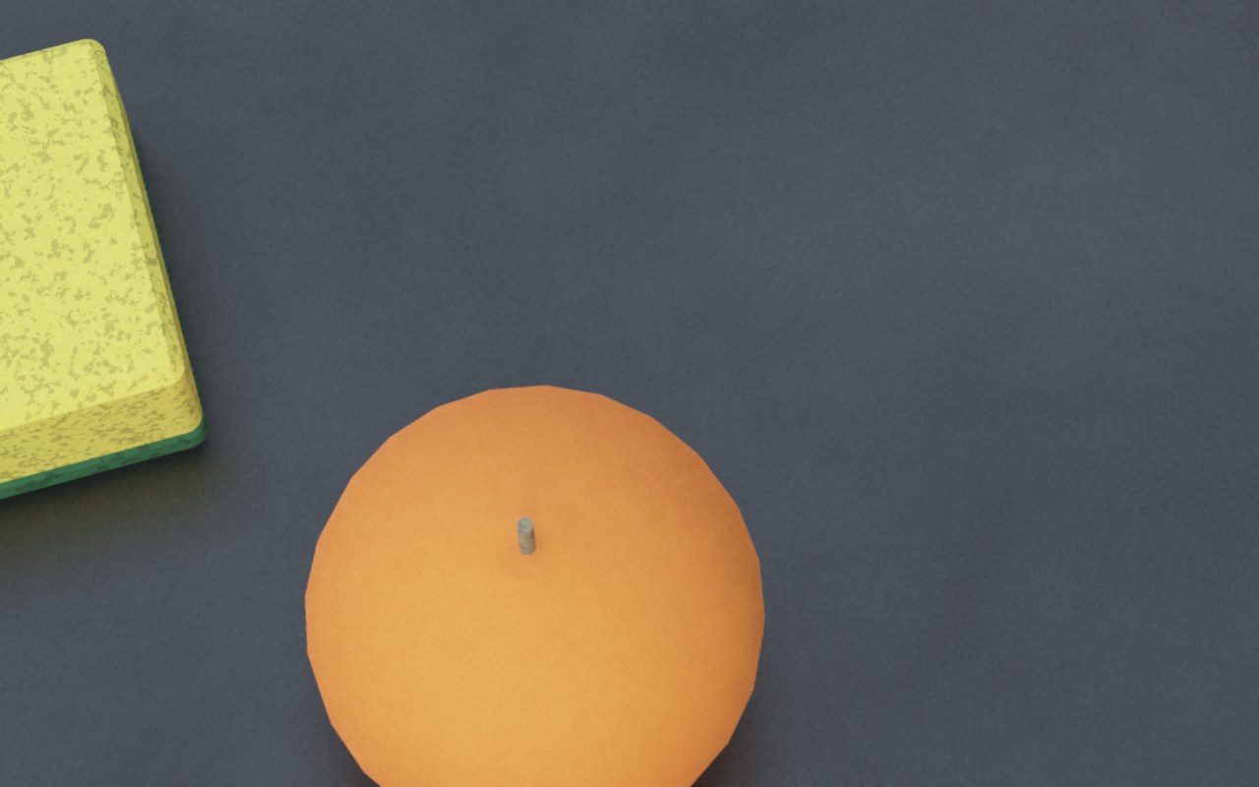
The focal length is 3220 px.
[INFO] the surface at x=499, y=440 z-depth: 48.5 centimetres.
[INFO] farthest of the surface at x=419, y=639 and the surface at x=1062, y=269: The surface at x=1062, y=269.
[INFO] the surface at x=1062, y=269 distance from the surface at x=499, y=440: 12.6 centimetres.
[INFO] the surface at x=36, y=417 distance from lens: 52.1 centimetres.
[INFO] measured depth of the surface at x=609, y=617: 47.3 centimetres.
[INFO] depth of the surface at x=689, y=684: 48.0 centimetres.
